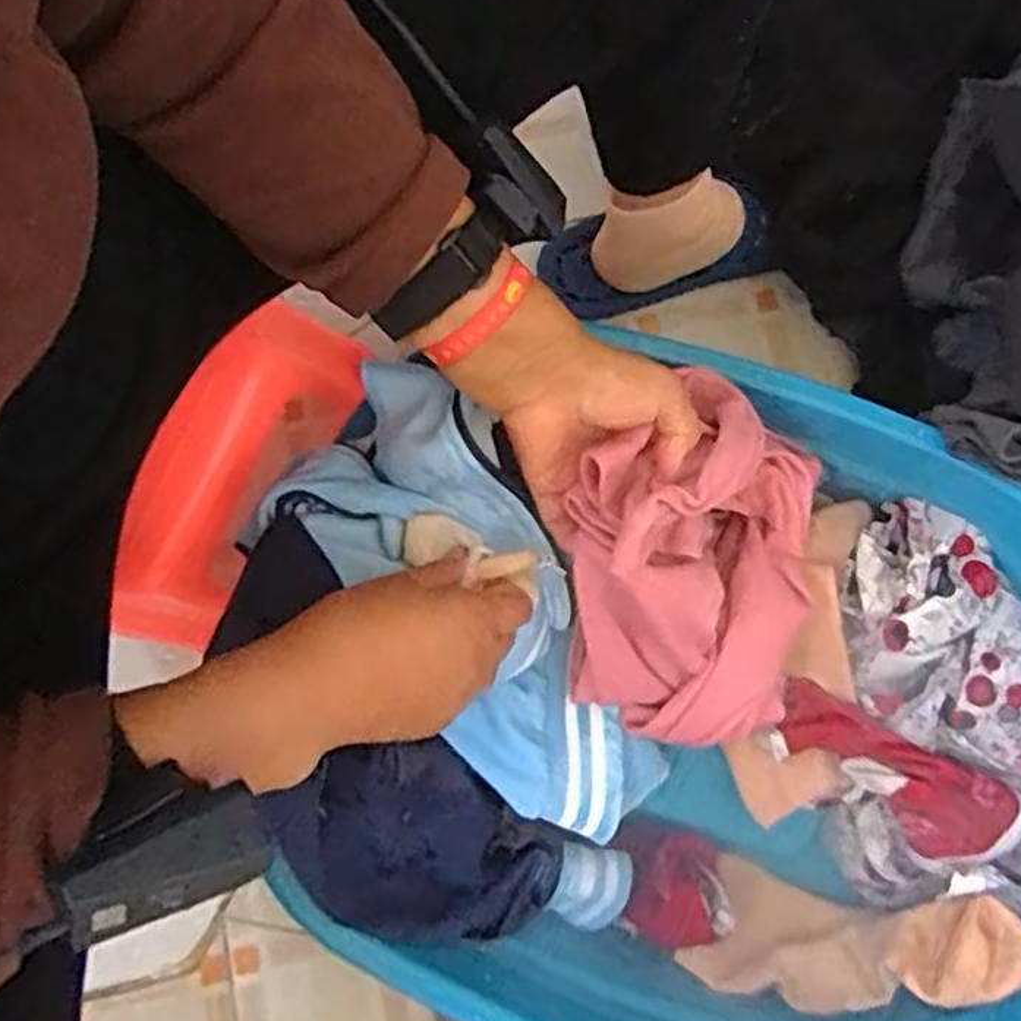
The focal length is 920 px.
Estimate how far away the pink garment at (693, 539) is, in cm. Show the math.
Opposite edges: (705, 369), (671, 744)
Real size ≈ 21.7 cm
Size in pixels = √((705 - 671)² + (744 - 369)²) = 377 px
Depth = focal length · real size / size in pixels = 920 · 21.7 / 377 = 53.0 cm
